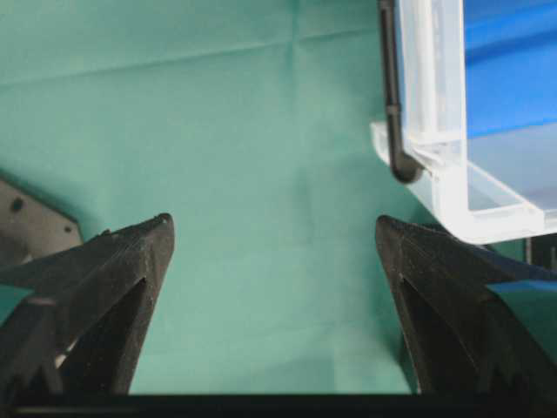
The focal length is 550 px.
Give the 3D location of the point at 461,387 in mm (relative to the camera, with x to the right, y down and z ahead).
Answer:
(42, 40, 121)

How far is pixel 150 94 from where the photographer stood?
16.09 inches

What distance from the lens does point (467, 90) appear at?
0.41 metres

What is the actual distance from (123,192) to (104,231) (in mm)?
33

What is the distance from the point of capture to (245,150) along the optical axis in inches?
16.89

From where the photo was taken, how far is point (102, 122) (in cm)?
41.2

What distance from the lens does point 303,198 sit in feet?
1.47

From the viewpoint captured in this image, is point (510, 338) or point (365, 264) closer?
point (510, 338)

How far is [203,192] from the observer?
1.434ft

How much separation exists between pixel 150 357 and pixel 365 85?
0.962 feet

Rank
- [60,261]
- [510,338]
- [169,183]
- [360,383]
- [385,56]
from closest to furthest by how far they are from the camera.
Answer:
[510,338] → [60,261] → [385,56] → [169,183] → [360,383]

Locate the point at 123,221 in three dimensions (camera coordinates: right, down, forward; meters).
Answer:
(-0.116, 0.013, 0.439)

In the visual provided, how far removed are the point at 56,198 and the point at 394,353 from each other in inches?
12.67

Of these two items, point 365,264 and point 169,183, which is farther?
point 365,264

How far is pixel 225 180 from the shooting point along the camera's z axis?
436 mm

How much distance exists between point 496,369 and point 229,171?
13.96 inches

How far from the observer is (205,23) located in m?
0.40

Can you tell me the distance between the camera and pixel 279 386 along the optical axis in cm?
50.6

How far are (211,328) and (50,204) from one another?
169 millimetres

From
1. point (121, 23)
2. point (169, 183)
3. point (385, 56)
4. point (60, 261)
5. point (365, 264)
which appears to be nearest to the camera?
point (60, 261)

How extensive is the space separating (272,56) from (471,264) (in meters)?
0.32

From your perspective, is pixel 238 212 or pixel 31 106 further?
pixel 238 212

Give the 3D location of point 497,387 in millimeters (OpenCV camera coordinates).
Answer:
(37, 30, 89)
